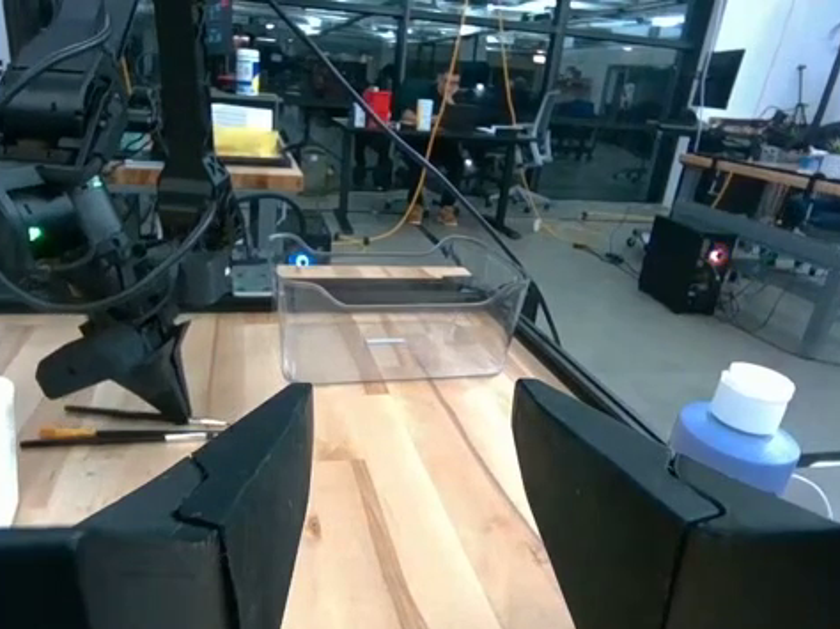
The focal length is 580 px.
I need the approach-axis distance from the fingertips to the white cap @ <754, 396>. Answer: About 12.0 centimeters.
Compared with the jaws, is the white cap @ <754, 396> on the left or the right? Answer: My answer: right.
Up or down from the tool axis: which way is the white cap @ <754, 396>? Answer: Go down.
